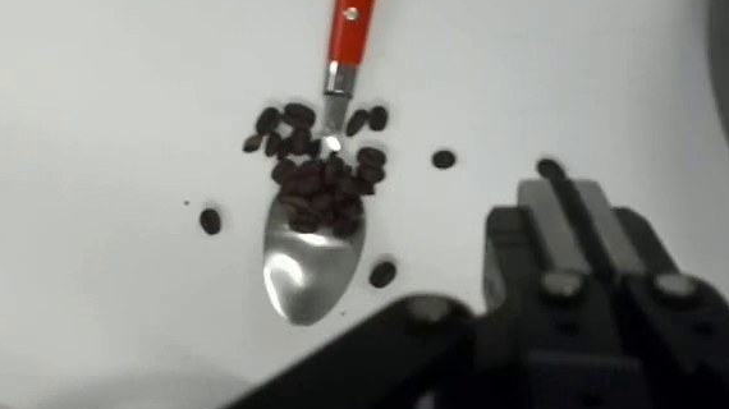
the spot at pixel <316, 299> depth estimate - 0.405 metres
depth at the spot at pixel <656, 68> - 0.357 metres
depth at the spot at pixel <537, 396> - 0.100 metres
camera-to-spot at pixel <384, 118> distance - 0.376 metres
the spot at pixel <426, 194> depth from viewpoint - 0.385 metres
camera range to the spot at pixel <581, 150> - 0.371 metres
